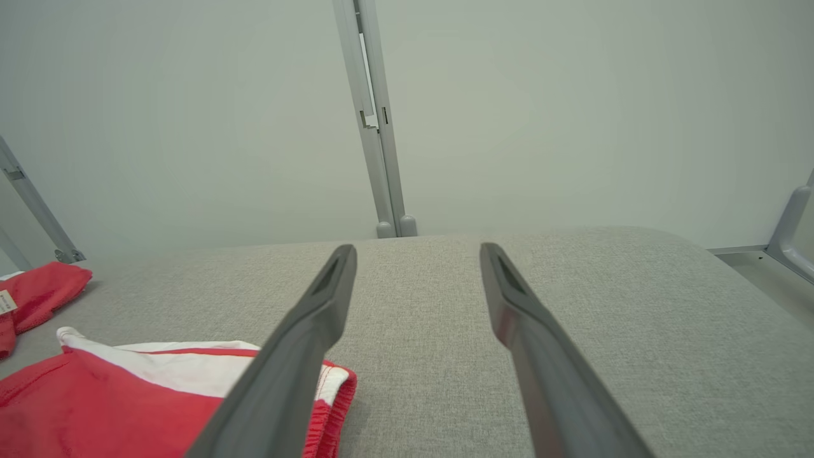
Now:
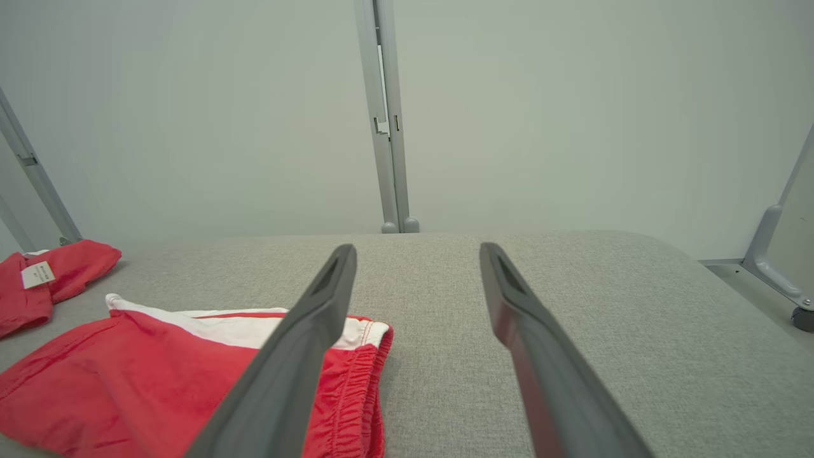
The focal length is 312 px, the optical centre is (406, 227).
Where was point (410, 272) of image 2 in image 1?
[392, 289]
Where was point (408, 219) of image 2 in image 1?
[404, 217]
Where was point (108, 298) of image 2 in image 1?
[59, 332]
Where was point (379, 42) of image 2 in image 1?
[360, 29]
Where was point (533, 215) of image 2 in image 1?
[537, 207]
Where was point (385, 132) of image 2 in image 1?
[374, 126]
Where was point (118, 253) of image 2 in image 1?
[88, 274]
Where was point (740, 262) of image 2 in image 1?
[764, 248]
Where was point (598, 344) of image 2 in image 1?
[607, 379]
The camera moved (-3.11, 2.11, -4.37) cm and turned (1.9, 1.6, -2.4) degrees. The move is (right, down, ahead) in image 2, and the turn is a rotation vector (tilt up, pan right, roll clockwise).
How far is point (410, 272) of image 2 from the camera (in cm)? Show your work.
Match in image 1: (392, 289)
Lens distortion: small
Without the rotation = (392, 289) rotated by (-1.9, -1.6, 2.4) degrees = (380, 299)
Parallax in x = 380 - 410 = -30 px
Pixels from centre = 380 - 406 = -26 px
Depth = (focal length · move right - pixels from centre · move ahead) / parallax = (312 · (-3.11) - (-26) · (-4.37)) / (-30) = (-970.32 - 113.62) / (-30) = -1083.94 / (-30) = 36.1 cm
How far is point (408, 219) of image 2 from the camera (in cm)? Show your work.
Match in image 1: (404, 217)
Lens distortion: small
Without the rotation = (404, 217) rotated by (-1.9, -1.6, 2.4) degrees = (395, 227)
Parallax in x = 395 - 408 = -13 px
Pixels from centre = 395 - 406 = -11 px
Depth = (focal length · move right - pixels from centre · move ahead) / parallax = (312 · (-3.11) - (-11) · (-4.37)) / (-13) = (-970.32 - 48.07) / (-13) = -1018.39 / (-13) = 78.3 cm
